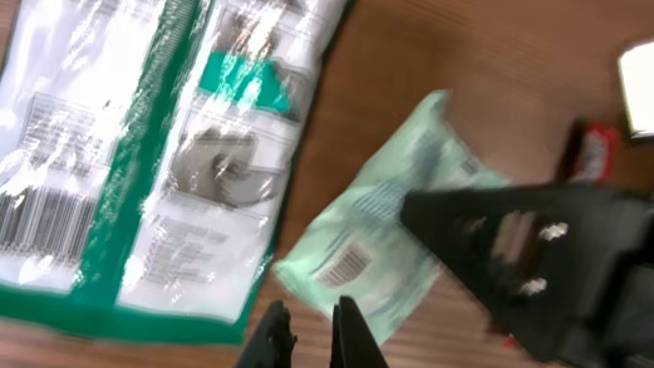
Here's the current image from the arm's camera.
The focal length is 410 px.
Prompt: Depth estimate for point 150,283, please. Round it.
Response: About 19 centimeters.

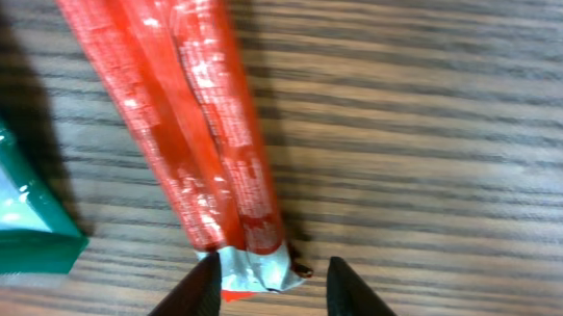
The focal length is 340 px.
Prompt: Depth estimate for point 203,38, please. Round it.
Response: About 6 centimeters.

